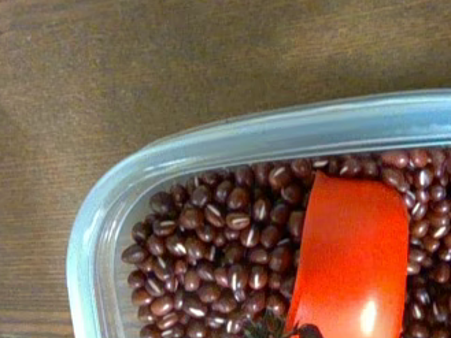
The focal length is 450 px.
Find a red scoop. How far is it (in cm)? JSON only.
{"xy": [352, 270], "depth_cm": 11.7}
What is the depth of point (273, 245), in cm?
13.3
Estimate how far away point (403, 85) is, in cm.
17.1
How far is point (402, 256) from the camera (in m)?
0.124
